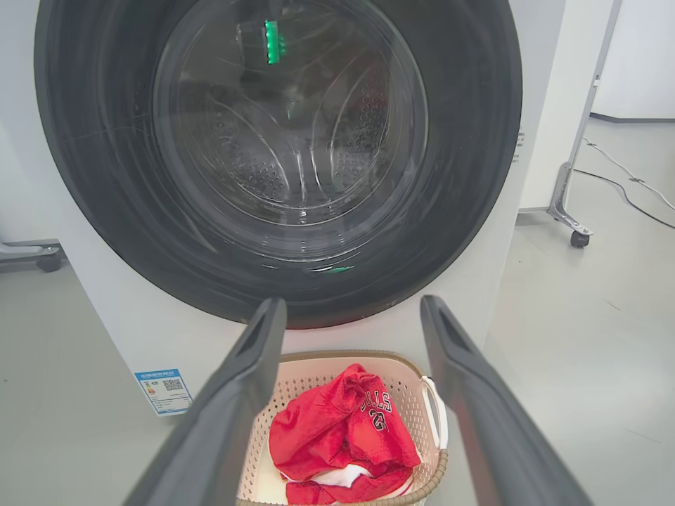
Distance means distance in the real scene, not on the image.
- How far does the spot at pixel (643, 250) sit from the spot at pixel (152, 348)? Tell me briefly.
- About 132.6cm.
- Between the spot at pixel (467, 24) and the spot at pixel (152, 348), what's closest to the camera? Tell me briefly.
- The spot at pixel (467, 24), I think.
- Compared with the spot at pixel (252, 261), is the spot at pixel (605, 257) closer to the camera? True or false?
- False.
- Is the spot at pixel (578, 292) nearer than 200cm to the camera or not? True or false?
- True.
